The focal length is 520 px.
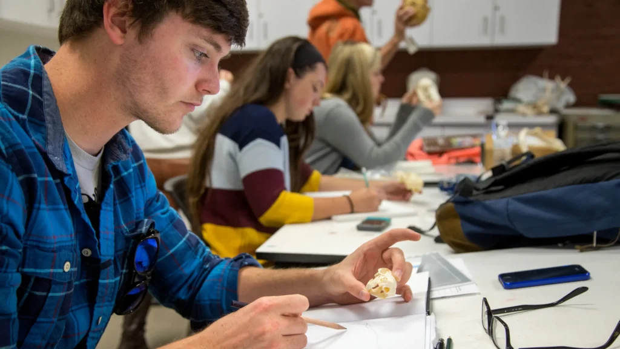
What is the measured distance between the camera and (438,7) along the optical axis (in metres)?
4.64

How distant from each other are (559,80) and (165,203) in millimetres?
4539

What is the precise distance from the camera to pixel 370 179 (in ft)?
7.32

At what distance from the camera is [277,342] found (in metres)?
0.73

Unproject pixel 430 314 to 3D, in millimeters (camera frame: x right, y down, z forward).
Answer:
(200, 232, 871)

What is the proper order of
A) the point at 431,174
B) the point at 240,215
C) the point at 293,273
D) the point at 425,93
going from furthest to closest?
the point at 425,93 → the point at 431,174 → the point at 240,215 → the point at 293,273

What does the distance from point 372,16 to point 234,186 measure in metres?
3.58

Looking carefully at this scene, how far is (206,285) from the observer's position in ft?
3.48

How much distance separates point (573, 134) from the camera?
14.2 feet

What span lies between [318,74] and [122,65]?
110cm

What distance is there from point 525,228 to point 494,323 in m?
0.40

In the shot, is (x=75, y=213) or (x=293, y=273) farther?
(x=293, y=273)

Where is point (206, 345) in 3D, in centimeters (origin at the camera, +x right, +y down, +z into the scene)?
(-14, 24, 73)

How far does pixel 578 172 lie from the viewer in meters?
1.16

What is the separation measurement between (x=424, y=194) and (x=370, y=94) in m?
0.82

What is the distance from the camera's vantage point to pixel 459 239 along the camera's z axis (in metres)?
1.25

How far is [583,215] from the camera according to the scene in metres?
1.11

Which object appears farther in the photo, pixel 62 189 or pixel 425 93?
pixel 425 93

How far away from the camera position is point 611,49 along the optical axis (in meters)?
4.80

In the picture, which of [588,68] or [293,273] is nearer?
[293,273]

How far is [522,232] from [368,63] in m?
1.60

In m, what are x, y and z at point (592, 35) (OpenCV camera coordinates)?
(2.59, -1.27, 4.80)

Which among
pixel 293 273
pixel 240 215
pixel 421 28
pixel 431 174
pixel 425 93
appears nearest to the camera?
pixel 293 273
